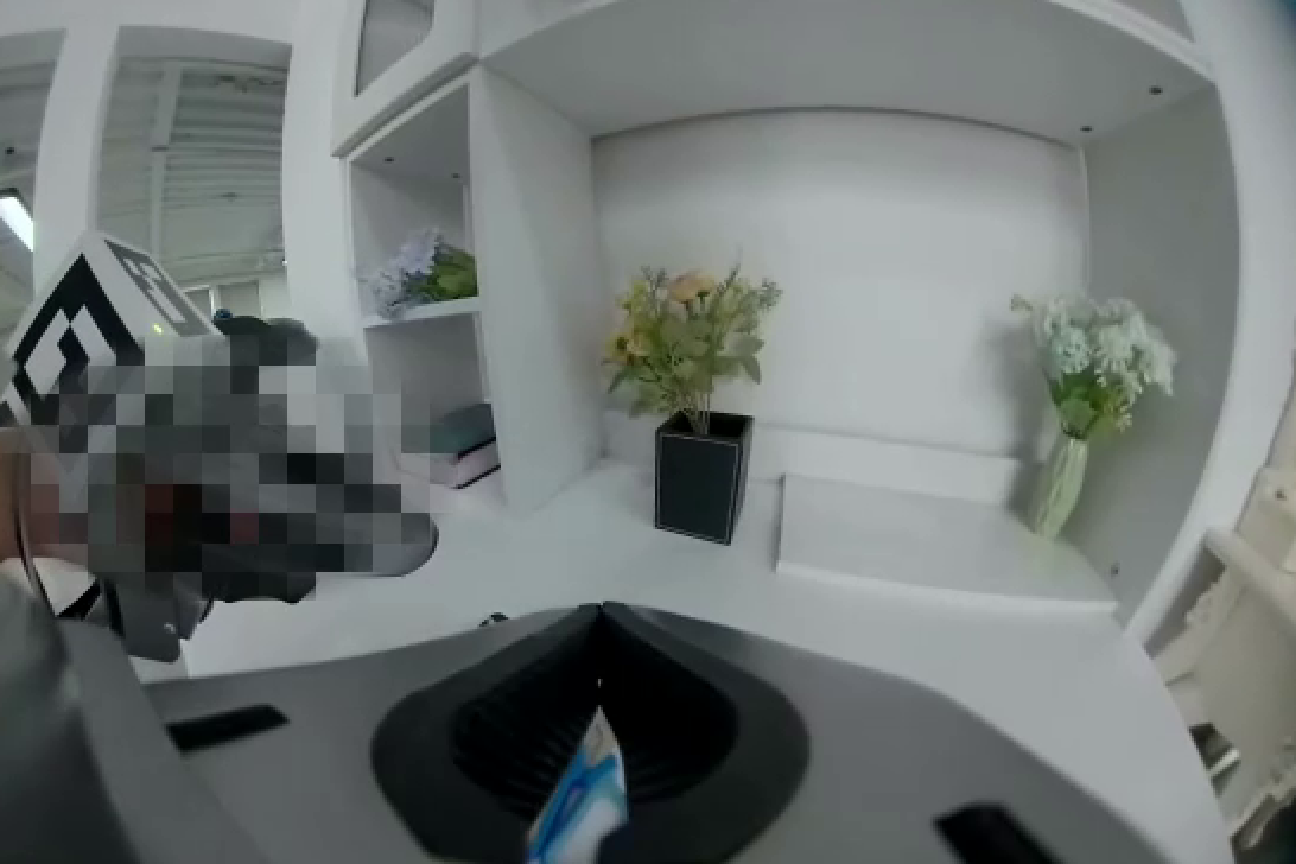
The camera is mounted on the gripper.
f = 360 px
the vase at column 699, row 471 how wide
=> About 9.1 centimetres
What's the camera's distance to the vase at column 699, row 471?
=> About 34.8 centimetres
